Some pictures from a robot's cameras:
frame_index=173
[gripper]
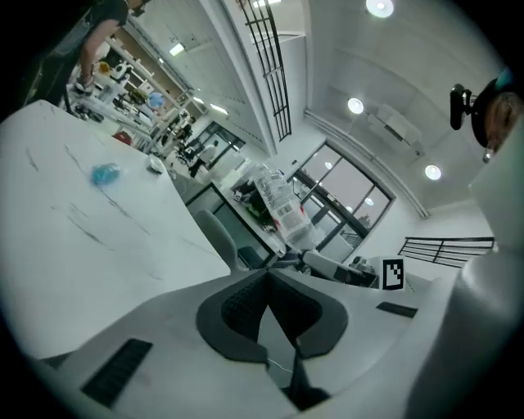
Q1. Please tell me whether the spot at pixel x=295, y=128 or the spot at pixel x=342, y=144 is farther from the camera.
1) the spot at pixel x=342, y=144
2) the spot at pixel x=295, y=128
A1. 2

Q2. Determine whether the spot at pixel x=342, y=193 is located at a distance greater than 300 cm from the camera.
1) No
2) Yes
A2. 2

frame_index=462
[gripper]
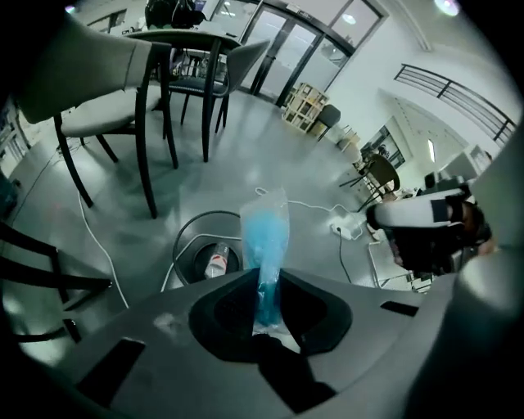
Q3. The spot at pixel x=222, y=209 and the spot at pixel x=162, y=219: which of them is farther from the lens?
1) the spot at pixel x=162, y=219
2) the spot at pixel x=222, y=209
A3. 2

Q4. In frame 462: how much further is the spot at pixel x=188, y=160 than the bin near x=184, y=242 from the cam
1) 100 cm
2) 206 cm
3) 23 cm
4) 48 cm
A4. 3

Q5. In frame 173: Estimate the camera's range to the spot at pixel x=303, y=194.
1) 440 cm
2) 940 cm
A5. 1

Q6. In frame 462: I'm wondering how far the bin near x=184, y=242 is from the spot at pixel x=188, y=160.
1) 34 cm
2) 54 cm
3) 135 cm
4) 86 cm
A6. 2

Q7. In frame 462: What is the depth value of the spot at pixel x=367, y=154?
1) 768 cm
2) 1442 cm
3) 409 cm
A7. 3

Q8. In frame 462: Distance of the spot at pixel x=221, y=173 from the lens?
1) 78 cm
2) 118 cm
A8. 1

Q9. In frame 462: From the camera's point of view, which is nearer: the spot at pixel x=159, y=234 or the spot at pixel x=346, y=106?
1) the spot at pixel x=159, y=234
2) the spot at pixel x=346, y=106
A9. 1

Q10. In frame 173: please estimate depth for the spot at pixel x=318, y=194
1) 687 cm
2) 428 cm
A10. 2

